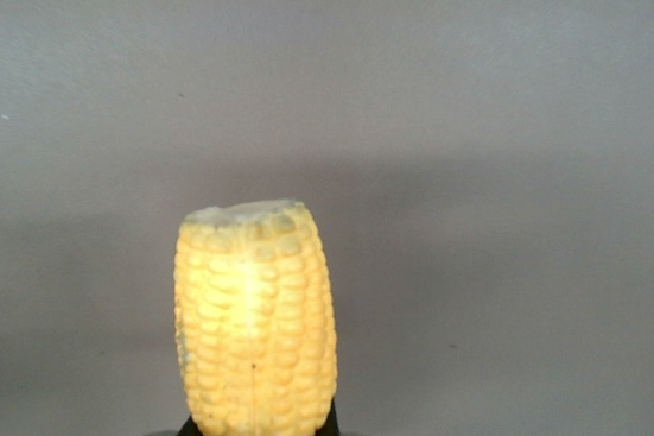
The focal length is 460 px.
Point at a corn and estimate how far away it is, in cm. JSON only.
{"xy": [254, 316], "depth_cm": 11.3}
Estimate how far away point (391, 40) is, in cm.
24.2
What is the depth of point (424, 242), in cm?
27.7
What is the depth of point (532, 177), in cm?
27.7
